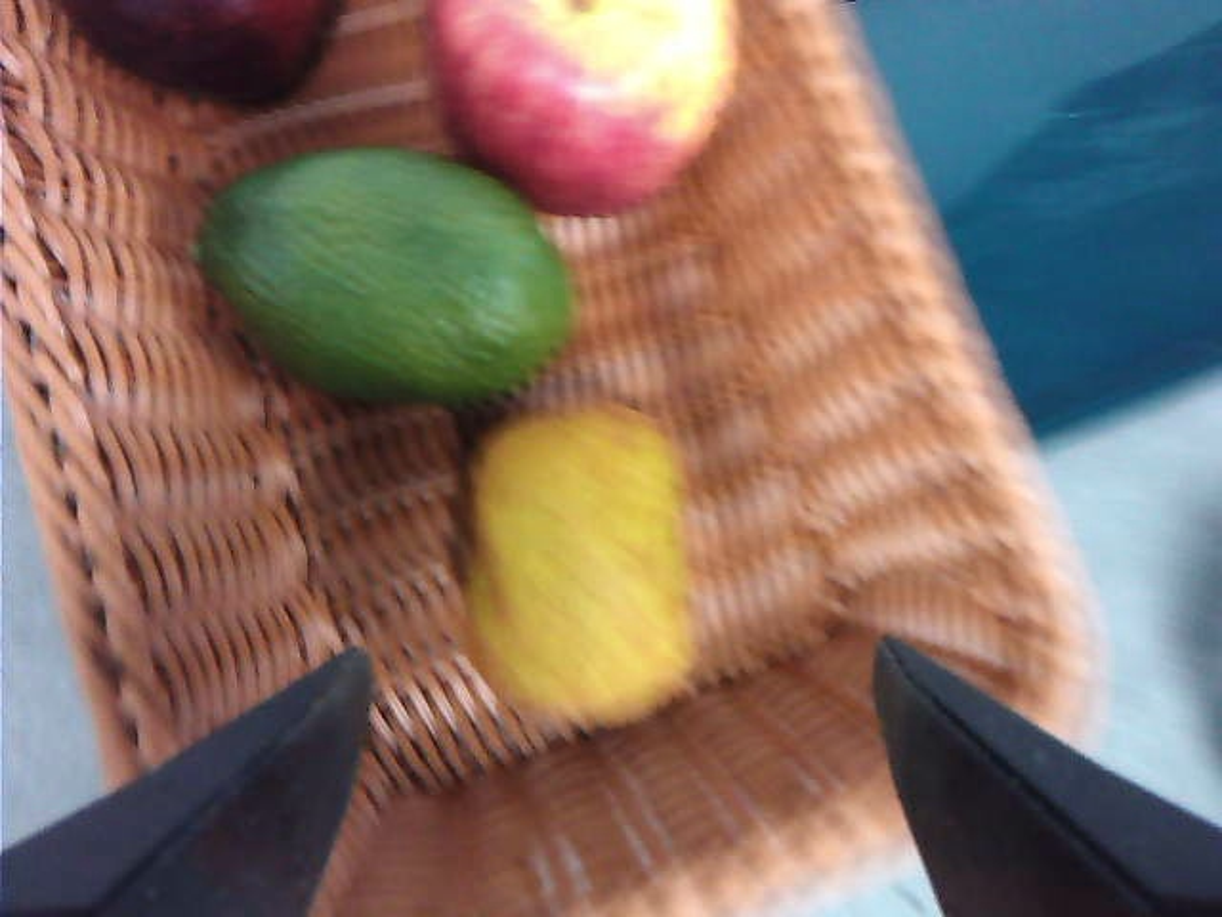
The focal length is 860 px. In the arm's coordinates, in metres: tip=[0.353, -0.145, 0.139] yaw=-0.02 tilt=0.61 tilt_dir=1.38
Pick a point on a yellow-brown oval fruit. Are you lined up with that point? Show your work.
Yellow-brown oval fruit: at (577, 562)
Where the gripper would land, going straight down: (597, 671)
Error right in the picture ≈ -0.004 m
Error up in the picture ≈ 0.022 m
Picture right, in the arm's axes = (cos(yaw), sin(yaw)) = (cos(-0.02), sin(-0.02)) = (1.000, -0.020)
Picture up, in the arm's axes = (-sin(yaw), cos(yaw)) = (0.020, 1.000)
Move = error right * picture right + error up * picture up = -0.004 * (1.000, -0.020) + 0.022 * (0.020, 1.000) = (-0.004, 0.022) m
Target = tip + move = (0.353, -0.145) + (-0.004, 0.022) = (0.349, -0.123) m
Length of the move = sqrt((-0.004)^2 + 0.022^2) = 0.022 m
Lined up (within 0.02 m)? 0.022 >= 0.02, so no
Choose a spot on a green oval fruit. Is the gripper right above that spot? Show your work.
Green oval fruit: at (386, 274)
Where the gripper would land, going straight down: (597, 671)
Error right in the picture ≈ -0.046 m
Error up in the picture ≈ 0.082 m
Picture right, in the arm's axes = (cos(yaw), sin(yaw)) = (cos(-0.02), sin(-0.02)) = (1.000, -0.020)
Picture up, in the arm's axes = (-sin(yaw), cos(yaw)) = (0.020, 1.000)
Move = error right * picture right + error up * picture up = -0.046 * (1.000, -0.020) + 0.082 * (0.020, 1.000) = (-0.044, 0.083) m
Target = tip + move = (0.353, -0.145) + (-0.044, 0.083) = (0.309, -0.062) m
Length of the move = sqrt((-0.044)^2 + 0.083^2) = 0.094 m
Lined up (within 0.02 m)? 0.094 >= 0.02, so no
